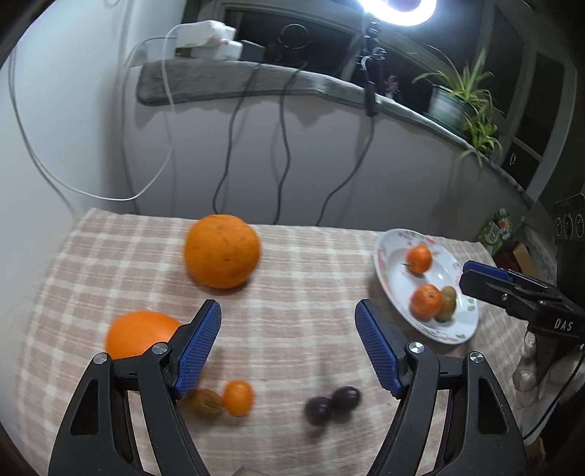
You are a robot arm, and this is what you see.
Can you tell how far the tiny orange kumquat-like fruit near 238,397 is from the camera?
[a] 1.3in
[b] 4.9in
[c] 2.5in
b
Depth comparison between the smoother orange near 140,333 and the bench near 300,264: which is farther?
[a] the smoother orange
[b] the bench
b
i need the depth for the large dimpled orange near 222,251
[a] 7.1in
[b] 19.1in
[c] 31.4in
[d] 11.6in
a
What distance separates the spot at pixel 455,100 from the camera?
[a] 21.3in
[b] 14.5in
b
